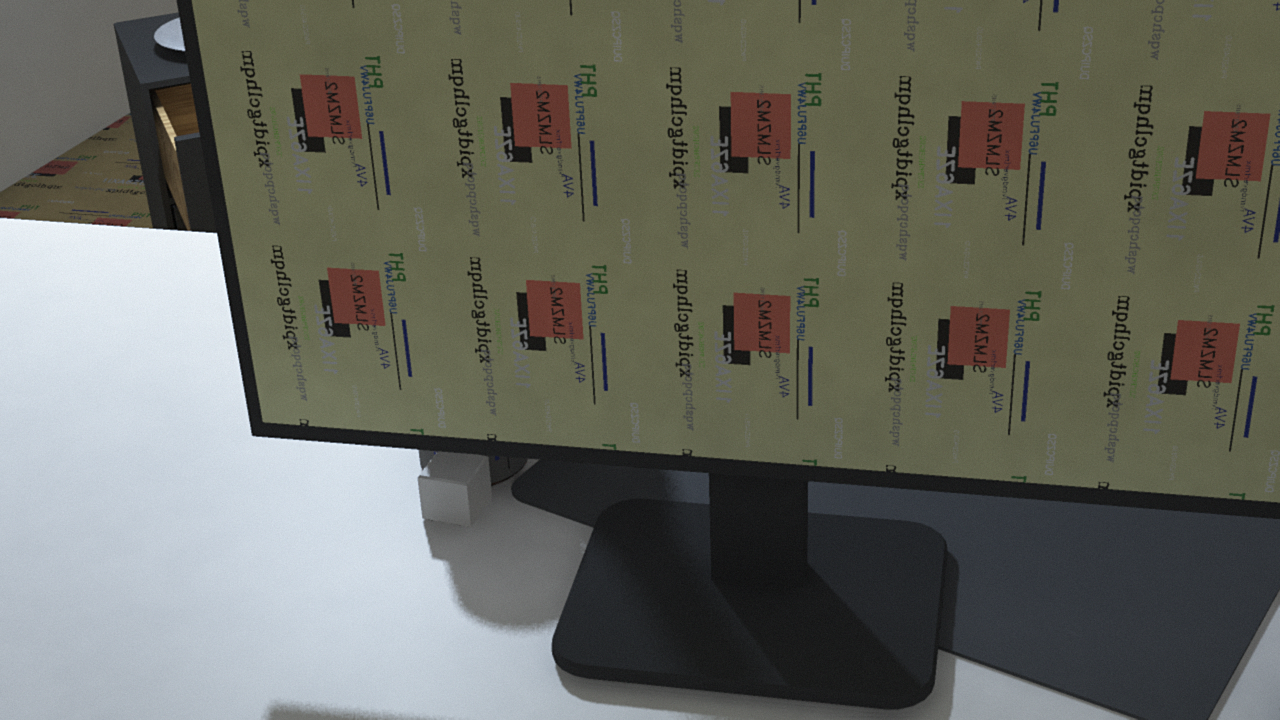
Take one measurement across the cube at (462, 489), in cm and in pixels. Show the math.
True size ≈ 4.8 cm
Edge pixels: (418, 486), (491, 492)
Size in pixels = √((491 − 418)² + (492 − 486)²) = 73 px
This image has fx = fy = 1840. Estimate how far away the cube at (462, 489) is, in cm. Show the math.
Distance from the camera = focal length × true size / size in pixels = 1840 × 4.8 / 73 = 121.0 cm
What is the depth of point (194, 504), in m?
1.219
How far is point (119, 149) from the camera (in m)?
4.017
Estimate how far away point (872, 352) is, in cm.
99.3
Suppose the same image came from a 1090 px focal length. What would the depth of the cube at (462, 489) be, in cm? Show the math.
Distance from the camera = focal length × true size / size in pixels = 1090 × 4.8 / 73 = 71.7 cm
